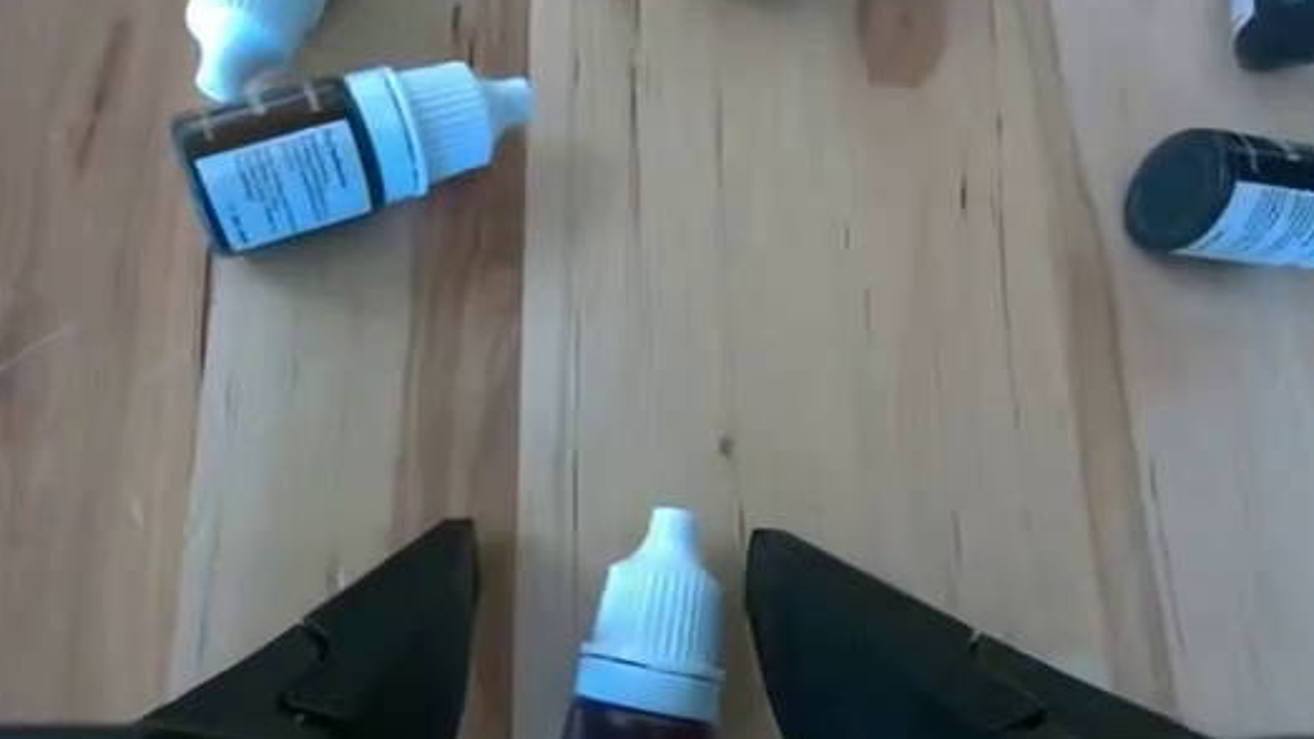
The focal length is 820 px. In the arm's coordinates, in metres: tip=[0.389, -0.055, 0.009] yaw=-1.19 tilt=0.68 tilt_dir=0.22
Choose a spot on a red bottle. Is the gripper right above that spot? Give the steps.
Red bottle: at (636, 697)
Spot straight below the gripper: (626, 567)
Gap right in the picture ≈ 0.000 m
Gap up in the picture ≈ -0.017 m
Picture right, in the arm's axes = (cos(yaw), sin(yaw)) = (cos(-1.19), sin(-1.19)) = (0.372, -0.928)
Picture up, in the arm's axes = (-sin(yaw), cos(yaw)) = (0.928, 0.372)
Move = gap right · picture right + gap up · picture up = 0.000 · (0.372, -0.928) + (-0.017) · (0.928, 0.372) = (-0.016, -0.006) m
Goal = tip + move = (0.389, -0.055) + (-0.016, -0.006) = (0.373, -0.061) m
Length of the move = √((-0.016)² + (-0.006)²) = 0.017 m
Lined up (within 0.02 m)? 0.017 < 0.02, so yes
